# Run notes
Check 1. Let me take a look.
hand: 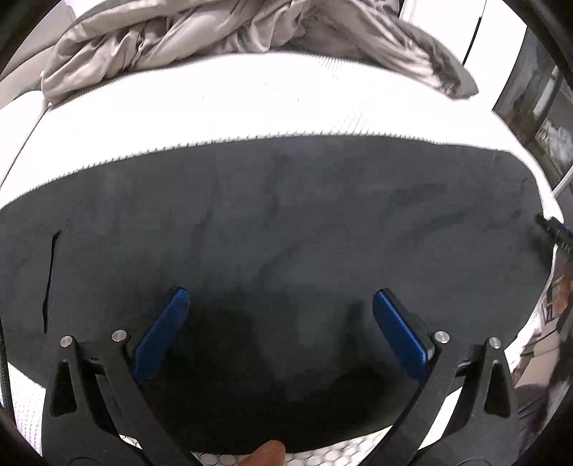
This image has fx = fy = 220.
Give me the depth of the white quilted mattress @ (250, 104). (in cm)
31.5 centimetres
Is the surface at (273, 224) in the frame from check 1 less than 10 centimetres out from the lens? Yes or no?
No
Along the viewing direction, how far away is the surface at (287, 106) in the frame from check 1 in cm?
32.0 centimetres
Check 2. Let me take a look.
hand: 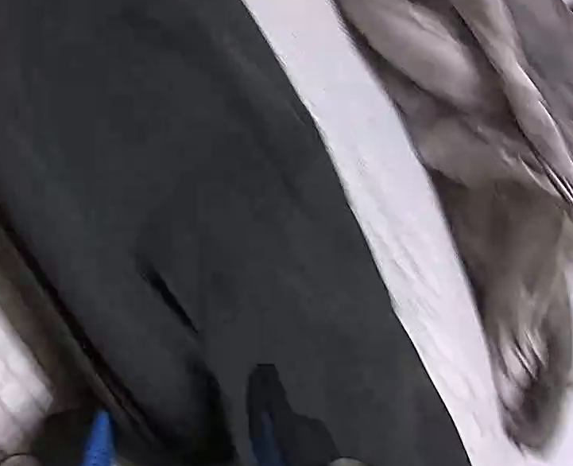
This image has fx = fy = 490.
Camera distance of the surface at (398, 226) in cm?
56.0 centimetres
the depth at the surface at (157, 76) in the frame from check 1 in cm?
38.3 centimetres
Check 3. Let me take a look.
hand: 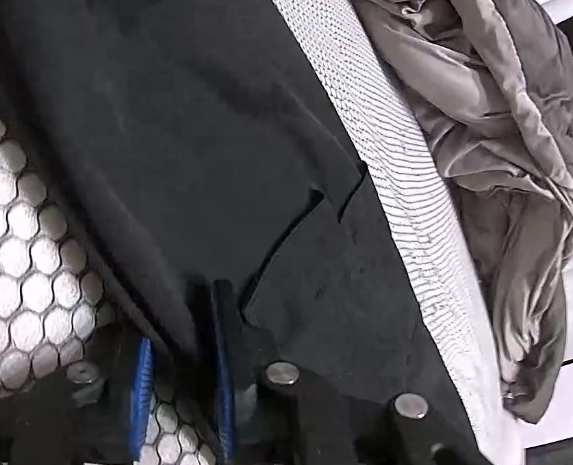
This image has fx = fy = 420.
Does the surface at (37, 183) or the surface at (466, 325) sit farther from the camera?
The surface at (466, 325)
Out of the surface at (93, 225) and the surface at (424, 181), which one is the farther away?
The surface at (424, 181)
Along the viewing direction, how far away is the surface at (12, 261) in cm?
11.2 centimetres
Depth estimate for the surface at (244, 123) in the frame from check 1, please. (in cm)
28.2 centimetres
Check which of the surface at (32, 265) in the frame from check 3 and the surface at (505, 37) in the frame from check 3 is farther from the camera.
The surface at (505, 37) in the frame from check 3
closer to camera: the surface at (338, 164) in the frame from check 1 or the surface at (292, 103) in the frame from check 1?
The surface at (338, 164) in the frame from check 1
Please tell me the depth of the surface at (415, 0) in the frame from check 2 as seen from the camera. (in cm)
57.6 centimetres
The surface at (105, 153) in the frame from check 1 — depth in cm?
23.4 centimetres
